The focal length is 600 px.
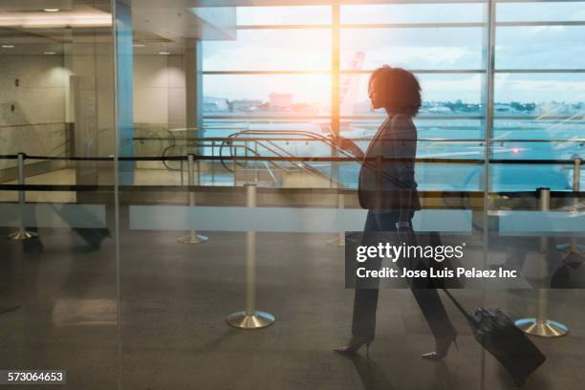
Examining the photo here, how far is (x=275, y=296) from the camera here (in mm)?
3885

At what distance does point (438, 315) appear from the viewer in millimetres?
3783

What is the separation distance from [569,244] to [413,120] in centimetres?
131

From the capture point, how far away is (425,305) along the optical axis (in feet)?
12.4

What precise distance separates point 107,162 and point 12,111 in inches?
32.5

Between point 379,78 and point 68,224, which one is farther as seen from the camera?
point 68,224

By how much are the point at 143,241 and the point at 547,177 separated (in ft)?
8.28

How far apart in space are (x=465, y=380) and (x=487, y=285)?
614 mm

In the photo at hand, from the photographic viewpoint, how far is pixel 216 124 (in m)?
3.19

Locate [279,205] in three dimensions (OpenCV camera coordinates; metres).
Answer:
(-0.08, 0.06, 3.52)

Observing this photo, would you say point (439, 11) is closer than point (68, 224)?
Yes

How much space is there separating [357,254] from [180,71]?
1531 millimetres

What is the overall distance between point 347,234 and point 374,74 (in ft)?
3.19

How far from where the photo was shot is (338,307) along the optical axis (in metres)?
3.80

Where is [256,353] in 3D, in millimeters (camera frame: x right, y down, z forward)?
(-225, 993, 3768)

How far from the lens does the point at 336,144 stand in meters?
3.26

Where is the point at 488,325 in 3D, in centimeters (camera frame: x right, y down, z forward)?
(127, 84, 388)

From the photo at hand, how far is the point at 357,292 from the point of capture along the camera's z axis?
3.79 m

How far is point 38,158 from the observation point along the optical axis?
4.05 m

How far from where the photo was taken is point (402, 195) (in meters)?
3.58
